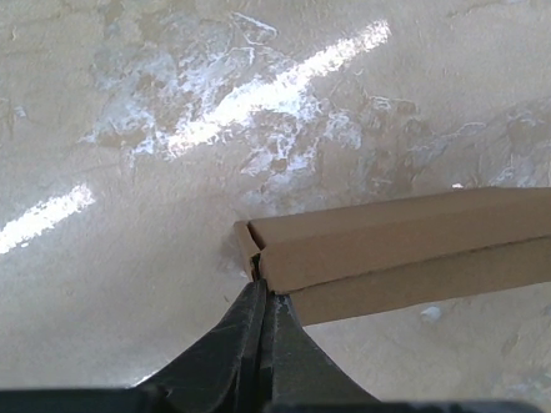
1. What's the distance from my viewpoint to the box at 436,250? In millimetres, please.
The camera is 145 mm from the box at 436,250.
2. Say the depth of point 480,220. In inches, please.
Close to 6 in.
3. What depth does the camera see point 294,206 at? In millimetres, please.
Point 294,206 sits about 238 mm away.
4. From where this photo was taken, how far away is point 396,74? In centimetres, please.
24 cm or so.
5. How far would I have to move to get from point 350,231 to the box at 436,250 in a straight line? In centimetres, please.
About 3 cm.
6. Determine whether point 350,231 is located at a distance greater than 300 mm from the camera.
No
